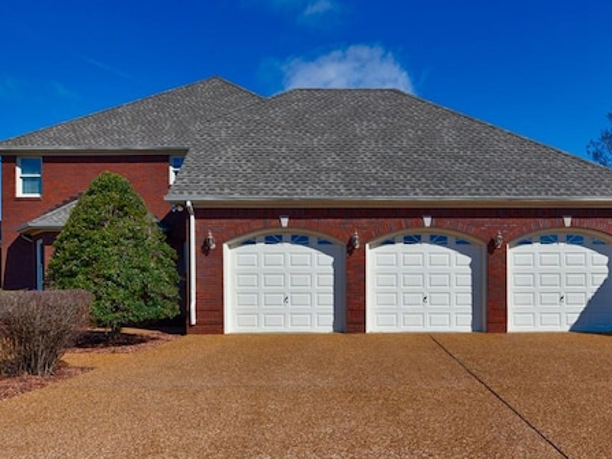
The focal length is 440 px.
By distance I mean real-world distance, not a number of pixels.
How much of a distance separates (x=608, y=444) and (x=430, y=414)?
1808 mm

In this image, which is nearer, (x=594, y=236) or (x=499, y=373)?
(x=499, y=373)

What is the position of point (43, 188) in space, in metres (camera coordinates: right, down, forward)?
(-9.61, -1.48, 16.53)

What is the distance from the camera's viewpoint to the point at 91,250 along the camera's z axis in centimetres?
1024

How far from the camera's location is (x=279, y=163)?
1306cm

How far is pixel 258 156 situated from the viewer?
1334 centimetres

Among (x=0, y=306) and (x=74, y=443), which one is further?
(x=0, y=306)

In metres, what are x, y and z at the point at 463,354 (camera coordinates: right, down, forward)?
(3.24, 2.56, 8.93)

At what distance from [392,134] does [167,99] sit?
10.2 m

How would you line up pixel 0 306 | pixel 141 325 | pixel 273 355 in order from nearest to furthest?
pixel 0 306
pixel 273 355
pixel 141 325

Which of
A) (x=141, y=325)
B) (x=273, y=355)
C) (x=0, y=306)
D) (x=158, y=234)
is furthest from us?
(x=141, y=325)

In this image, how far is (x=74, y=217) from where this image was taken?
1070 centimetres

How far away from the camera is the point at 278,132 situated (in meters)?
14.7

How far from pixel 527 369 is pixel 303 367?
395 cm

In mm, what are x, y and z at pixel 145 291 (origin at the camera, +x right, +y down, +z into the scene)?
(-3761, 1457, 10439)

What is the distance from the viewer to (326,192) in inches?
470

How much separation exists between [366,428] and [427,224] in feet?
25.8

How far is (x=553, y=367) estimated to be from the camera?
7.68 meters

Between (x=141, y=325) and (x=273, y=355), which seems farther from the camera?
(x=141, y=325)

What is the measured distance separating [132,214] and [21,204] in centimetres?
824

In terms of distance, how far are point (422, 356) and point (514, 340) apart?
3.24 m

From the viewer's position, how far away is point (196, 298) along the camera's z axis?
11.7m

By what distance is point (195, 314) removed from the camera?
38.3 feet
